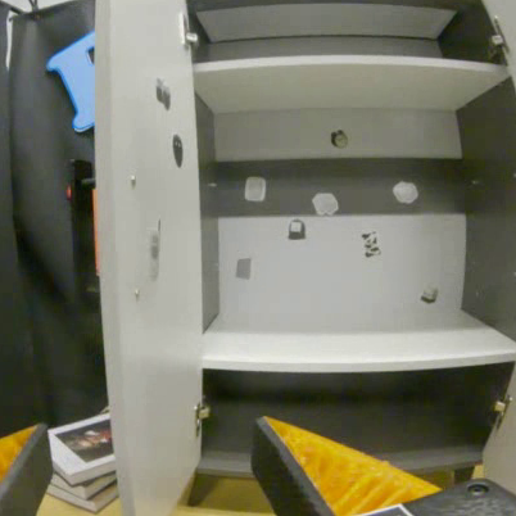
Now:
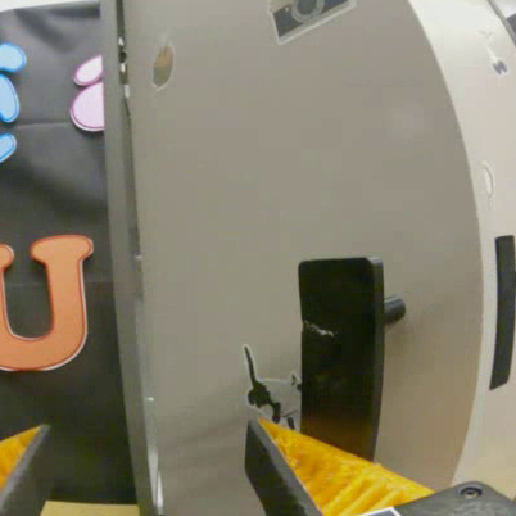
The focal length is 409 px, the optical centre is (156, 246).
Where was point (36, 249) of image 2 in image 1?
hidden
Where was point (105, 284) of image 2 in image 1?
hidden
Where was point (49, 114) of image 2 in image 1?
hidden
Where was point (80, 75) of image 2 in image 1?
hidden
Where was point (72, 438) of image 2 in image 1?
hidden
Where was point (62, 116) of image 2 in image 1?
hidden
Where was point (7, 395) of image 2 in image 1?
hidden
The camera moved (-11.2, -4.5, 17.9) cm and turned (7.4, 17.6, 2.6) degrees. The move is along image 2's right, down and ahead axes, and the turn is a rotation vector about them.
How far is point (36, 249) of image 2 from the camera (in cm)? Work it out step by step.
Match in image 1: hidden, so can't triangulate
Estimated depth ≈ 81.3 cm
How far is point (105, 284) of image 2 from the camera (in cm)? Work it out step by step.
Match in image 1: hidden, so can't triangulate
Estimated depth ≈ 81.2 cm
